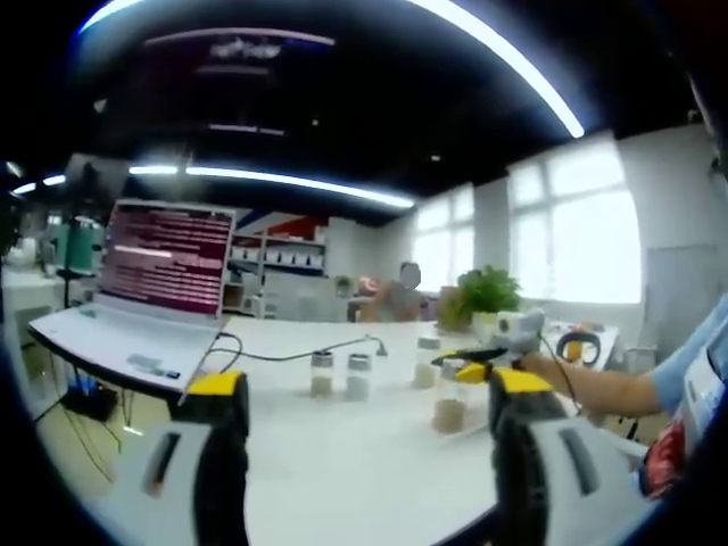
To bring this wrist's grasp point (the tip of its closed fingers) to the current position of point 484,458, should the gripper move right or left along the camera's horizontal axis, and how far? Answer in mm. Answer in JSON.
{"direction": "right", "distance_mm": 163}

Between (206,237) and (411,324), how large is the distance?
4.215 feet

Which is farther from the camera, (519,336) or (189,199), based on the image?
(189,199)

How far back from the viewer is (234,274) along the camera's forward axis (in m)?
4.610

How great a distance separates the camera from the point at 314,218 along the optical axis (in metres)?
5.548

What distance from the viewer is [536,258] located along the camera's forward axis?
2289mm

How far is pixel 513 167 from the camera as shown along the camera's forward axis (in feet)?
8.463

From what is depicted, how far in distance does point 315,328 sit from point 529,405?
1.124 m

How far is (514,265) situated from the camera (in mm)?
2578

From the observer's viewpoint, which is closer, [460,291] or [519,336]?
[519,336]

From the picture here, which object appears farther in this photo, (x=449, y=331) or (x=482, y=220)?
(x=482, y=220)

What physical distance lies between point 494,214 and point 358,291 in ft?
7.785

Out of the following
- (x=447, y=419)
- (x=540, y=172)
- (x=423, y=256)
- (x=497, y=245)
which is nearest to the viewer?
(x=447, y=419)

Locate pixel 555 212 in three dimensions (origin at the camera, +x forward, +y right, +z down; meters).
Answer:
(2.042, 2.109, -0.657)

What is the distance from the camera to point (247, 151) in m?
2.906

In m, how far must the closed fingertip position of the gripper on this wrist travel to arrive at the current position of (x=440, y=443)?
0.290

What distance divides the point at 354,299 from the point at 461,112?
2802 mm

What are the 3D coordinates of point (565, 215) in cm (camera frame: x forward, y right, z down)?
(191.7, 216.1, -60.0)

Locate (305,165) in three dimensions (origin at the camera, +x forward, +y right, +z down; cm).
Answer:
(347.5, -105.8, -168.5)

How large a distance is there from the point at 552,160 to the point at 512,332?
2932 millimetres

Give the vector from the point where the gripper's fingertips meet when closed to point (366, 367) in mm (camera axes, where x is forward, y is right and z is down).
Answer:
(317, -5, 144)

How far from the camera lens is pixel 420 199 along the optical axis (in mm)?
4594

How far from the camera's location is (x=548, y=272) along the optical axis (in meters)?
2.114

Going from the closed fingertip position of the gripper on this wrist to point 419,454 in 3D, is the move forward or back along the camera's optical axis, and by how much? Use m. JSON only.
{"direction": "forward", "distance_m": 0.132}

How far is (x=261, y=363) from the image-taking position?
0.550 m

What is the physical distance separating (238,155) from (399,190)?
119.13 inches

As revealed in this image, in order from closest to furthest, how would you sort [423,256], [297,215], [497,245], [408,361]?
[408,361] → [497,245] → [423,256] → [297,215]
